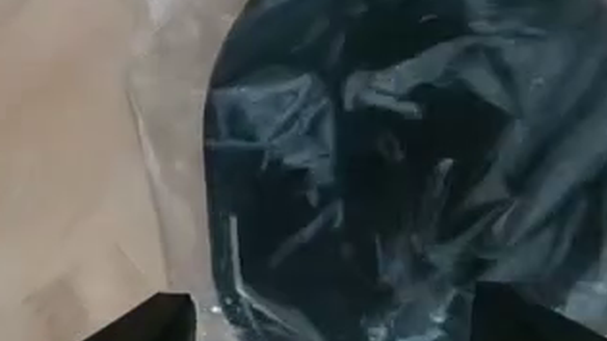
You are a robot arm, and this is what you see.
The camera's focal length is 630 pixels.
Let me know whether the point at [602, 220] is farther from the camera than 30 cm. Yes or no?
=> no
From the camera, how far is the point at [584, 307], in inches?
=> Maybe 5.0 in.
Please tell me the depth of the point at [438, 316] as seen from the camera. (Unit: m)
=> It's about 0.129 m away.
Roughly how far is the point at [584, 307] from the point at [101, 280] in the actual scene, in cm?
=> It comes to 10.8 cm.
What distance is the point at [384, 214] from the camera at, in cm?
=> 12.3 cm or so.
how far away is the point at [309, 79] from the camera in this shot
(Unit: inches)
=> The depth is 4.6 in.
